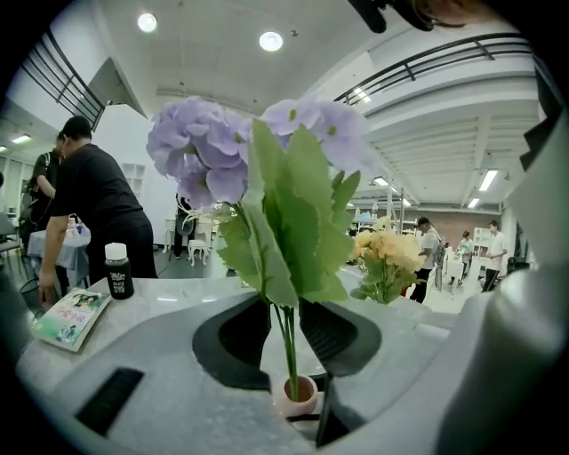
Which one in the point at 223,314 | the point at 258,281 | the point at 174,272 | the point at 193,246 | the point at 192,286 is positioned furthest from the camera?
the point at 193,246

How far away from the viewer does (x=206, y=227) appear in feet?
8.85

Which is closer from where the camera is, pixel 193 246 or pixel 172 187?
pixel 193 246

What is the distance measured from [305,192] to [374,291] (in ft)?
0.80

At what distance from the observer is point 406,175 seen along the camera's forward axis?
2.78 metres

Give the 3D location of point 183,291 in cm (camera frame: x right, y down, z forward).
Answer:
(-34.7, 23.5, 36.9)

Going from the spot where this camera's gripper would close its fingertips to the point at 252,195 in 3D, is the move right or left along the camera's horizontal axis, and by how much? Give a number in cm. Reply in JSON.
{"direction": "left", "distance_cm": 2.5}

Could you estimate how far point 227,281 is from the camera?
0.52 meters

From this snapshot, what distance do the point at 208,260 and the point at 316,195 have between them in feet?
9.41

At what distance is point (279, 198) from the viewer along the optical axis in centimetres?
7.2

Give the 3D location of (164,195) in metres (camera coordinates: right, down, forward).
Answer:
(-2.672, -0.640, 2.384)

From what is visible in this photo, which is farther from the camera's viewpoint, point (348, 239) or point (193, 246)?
point (193, 246)

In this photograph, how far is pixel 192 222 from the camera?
227.5cm

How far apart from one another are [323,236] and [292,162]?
4.4 centimetres

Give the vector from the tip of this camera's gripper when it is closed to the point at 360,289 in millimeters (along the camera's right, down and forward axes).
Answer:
(137, 72, 112)

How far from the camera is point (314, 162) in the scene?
66mm

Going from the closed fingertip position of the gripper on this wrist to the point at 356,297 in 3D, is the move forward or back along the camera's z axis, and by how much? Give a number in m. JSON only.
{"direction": "forward", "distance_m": 0.110}

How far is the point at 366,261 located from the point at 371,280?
1.44 inches

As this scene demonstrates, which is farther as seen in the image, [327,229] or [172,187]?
[172,187]

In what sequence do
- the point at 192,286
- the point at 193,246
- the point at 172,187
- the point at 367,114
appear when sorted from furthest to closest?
the point at 172,187
the point at 193,246
the point at 367,114
the point at 192,286

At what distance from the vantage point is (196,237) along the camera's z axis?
250.1 centimetres

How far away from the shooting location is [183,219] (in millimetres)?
2220

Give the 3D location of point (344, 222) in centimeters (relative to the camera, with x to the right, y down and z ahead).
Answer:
(4.1, -0.1, 8.7)

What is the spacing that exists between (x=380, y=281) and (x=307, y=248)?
224mm

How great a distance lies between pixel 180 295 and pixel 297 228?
0.50m

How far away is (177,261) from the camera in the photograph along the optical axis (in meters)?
2.02

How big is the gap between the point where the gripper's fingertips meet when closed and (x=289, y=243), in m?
0.05
